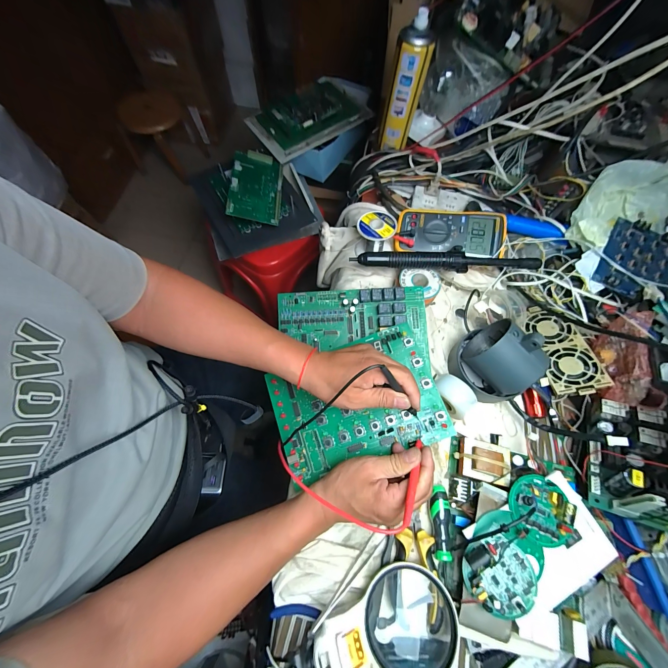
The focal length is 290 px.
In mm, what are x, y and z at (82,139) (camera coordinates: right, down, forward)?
(-975, -756, 1114)

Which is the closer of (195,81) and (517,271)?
(517,271)

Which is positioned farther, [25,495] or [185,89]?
[185,89]

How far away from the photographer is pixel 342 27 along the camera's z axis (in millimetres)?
1095

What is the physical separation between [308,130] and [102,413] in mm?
792

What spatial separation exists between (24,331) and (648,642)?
2.200ft

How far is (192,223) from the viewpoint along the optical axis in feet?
4.697

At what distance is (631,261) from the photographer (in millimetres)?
445

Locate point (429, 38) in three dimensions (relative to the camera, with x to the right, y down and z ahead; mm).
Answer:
(157, -484, 470)

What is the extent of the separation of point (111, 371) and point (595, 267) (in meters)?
0.672

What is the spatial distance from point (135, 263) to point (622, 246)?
68.7 centimetres

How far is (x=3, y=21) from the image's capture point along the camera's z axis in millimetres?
883

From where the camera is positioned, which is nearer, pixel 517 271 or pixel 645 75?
pixel 645 75

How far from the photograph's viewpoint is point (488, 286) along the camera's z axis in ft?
1.624

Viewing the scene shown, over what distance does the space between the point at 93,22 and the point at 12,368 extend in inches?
56.52

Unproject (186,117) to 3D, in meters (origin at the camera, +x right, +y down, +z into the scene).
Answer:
(-0.703, -1.034, 1.370)

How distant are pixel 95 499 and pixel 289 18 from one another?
65.53 inches

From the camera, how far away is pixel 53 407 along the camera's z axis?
224 mm

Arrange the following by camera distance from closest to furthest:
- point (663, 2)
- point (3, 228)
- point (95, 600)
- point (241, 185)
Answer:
1. point (3, 228)
2. point (95, 600)
3. point (663, 2)
4. point (241, 185)

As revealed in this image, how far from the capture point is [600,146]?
0.483 m

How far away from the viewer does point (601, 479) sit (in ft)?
1.160

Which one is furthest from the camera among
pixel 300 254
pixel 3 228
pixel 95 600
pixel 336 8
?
pixel 336 8

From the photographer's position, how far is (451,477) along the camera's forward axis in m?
0.384
